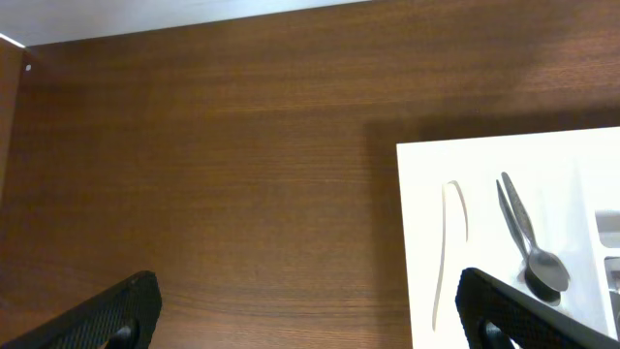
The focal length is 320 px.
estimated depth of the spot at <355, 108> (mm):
412
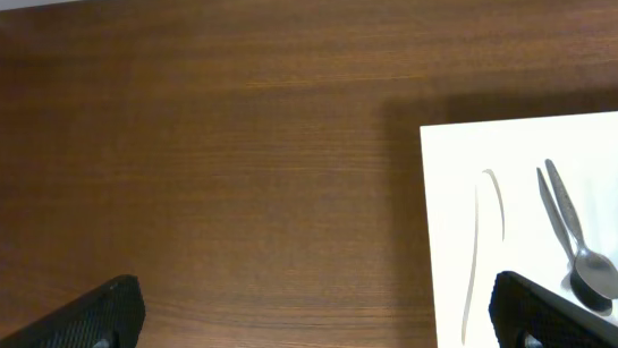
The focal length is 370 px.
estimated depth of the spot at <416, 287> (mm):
370
